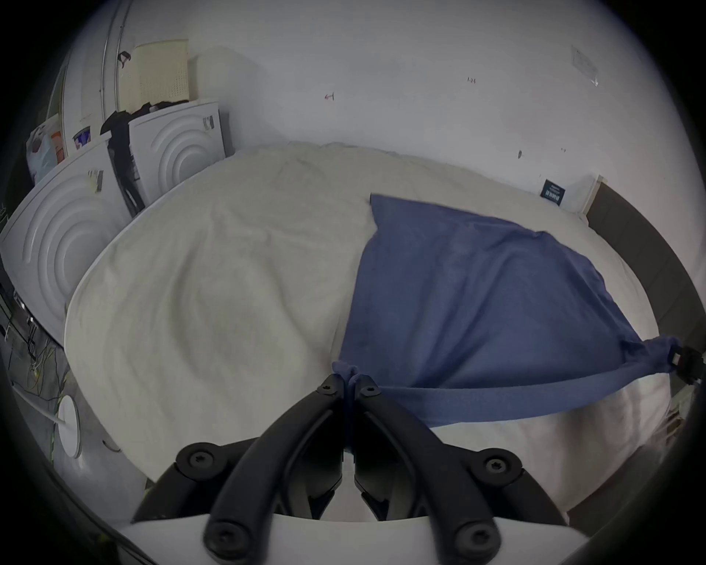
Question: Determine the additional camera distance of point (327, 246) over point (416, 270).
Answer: Point (327, 246) is 4.0cm farther back.

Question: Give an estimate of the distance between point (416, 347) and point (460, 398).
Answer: My estimate is 7.1cm.

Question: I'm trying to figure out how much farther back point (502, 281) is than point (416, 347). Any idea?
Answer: by 5.9cm

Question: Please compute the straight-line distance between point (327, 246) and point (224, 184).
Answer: About 43.3cm apart.

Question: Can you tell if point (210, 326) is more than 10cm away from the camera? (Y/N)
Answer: Y

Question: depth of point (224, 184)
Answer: 47.7cm, roughly.

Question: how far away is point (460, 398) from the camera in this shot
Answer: About 12.9cm.

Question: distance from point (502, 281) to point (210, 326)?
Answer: Roughly 38.4cm.

